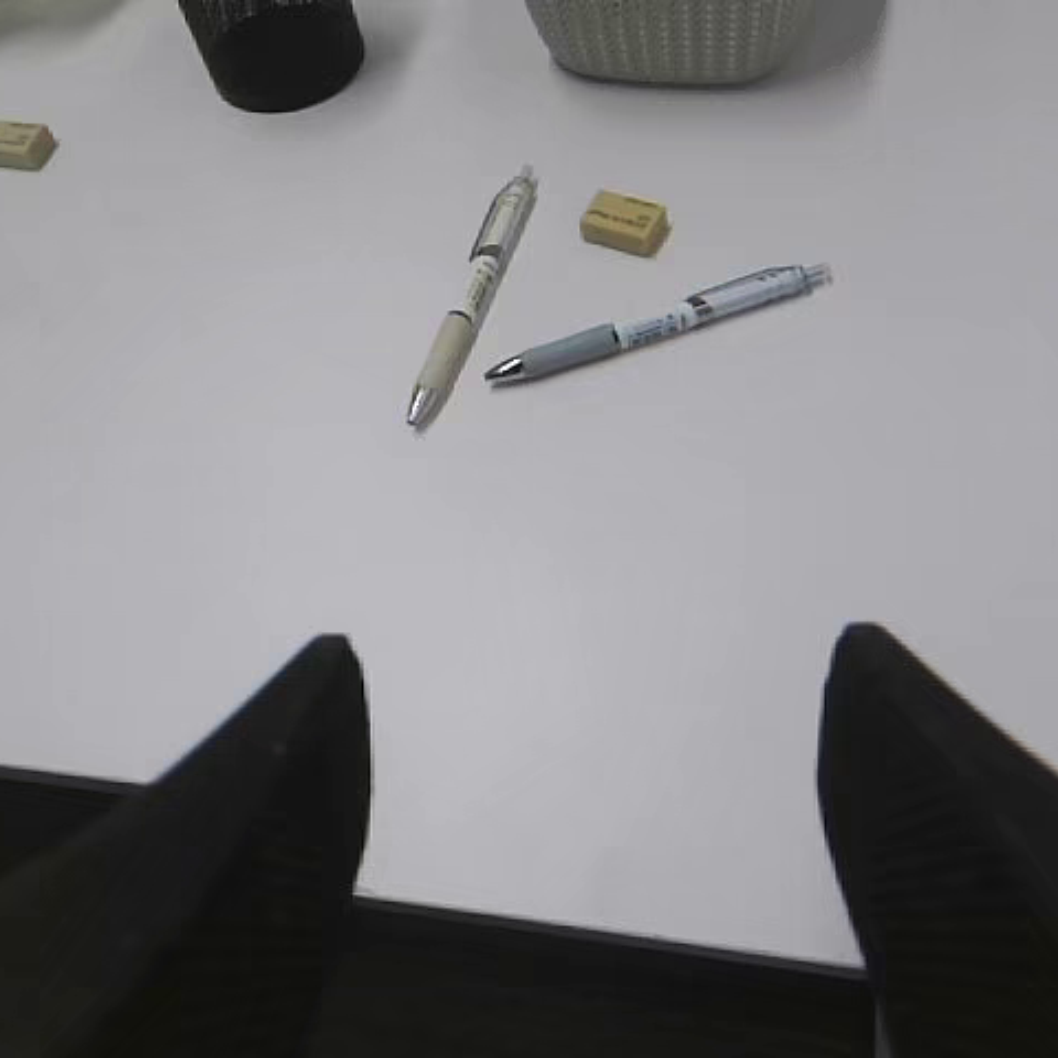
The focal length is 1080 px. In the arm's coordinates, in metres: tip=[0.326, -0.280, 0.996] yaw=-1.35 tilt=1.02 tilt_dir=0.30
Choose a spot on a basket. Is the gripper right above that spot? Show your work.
Basket: pixel (660, 42)
Spot straight below the gripper: (686, 1004)
Error right in the picture ≈ 0.013 m, after correcting for the viewing angle (in raw pixels, the point is left of the landing spot)
Error up in the picture ≈ 0.387 m
Picture right, in the arm's axes = (cos(yaw), sin(yaw)) = (cos(-1.35), sin(-1.35)) = (0.219, -0.976)
Picture up, in the arm's axes = (-sin(yaw), cos(yaw)) = (0.976, 0.219)
Move = error right · picture right + error up · picture up = 0.013 · (0.219, -0.976) + 0.387 · (0.976, 0.219) = (0.381, 0.072) m
Target = tip + move = (0.326, -0.280) + (0.381, 0.072) = (0.707, -0.208) m
Length of the move = √(0.381² + 0.072²) = 0.388 m
Lined up (within 0.02 m)? 0.388 ≥ 0.02, so no
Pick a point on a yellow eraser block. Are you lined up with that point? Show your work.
Yellow eraser block: pixel (620, 221)
Spot straight below the gripper: (686, 1004)
Error right in the picture ≈ -0.009 m
Error up in the picture ≈ 0.295 m
Picture right, in the arm's axes = (cos(yaw), sin(yaw)) = (cos(-1.35), sin(-1.35)) = (0.219, -0.976)
Picture up, in the arm's axes = (-sin(yaw), cos(yaw)) = (0.976, 0.219)
Move = error right · picture right + error up · picture up = -0.009 · (0.219, -0.976) + 0.295 · (0.976, 0.219) = (0.286, 0.073) m
Target = tip + move = (0.326, -0.280) + (0.286, 0.073) = (0.612, -0.207) m
Length of the move = √(0.286² + 0.073²) = 0.295 m
Lined up (within 0.02 m)? 0.295 ≥ 0.02, so no
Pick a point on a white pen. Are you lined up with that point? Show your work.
White pen: pixel (508, 214)
Spot straight below the gripper: (686, 1004)
Error right in the picture ≈ -0.058 m
Error up in the picture ≈ 0.309 m
Picture right, in the arm's axes = (cos(yaw), sin(yaw)) = (cos(-1.35), sin(-1.35)) = (0.219, -0.976)
Picture up, in the arm's axes = (-sin(yaw), cos(yaw)) = (0.976, 0.219)
Move = error right · picture right + error up · picture up = -0.058 · (0.219, -0.976) + 0.309 · (0.976, 0.219) = (0.289, 0.124) m
Target = tip + move = (0.326, -0.280) + (0.289, 0.124) = (0.615, -0.156) m
Length of the move = √(0.289² + 0.124²) = 0.314 m
Lined up (within 0.02 m)? 0.314 ≥ 0.02, so no
